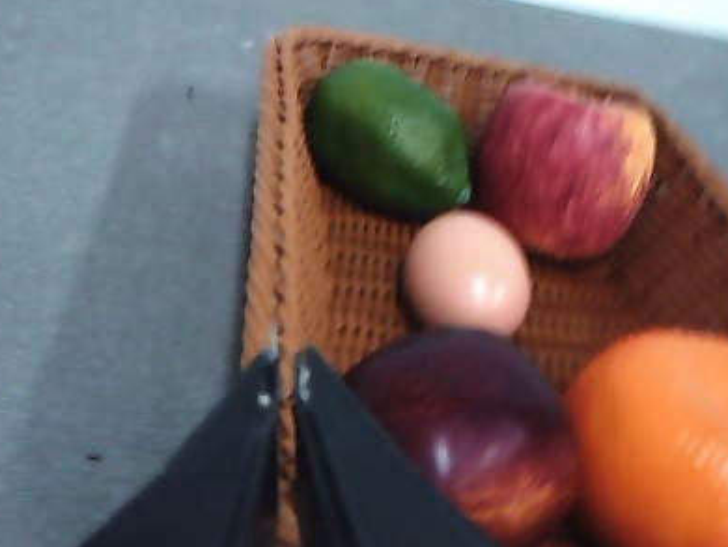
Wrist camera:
[request] Could you tell me whether the green fruit would fit into a gap 0.03 metres wide? (Y/N)
[reply] N
[request] Compute the real length of the green fruit. In m, please. A rough figure will do.
[reply] 0.08 metres
[request] Compare the depth of the egg and the brown woven wicker basket; which is closer to the camera?
[reply] The egg
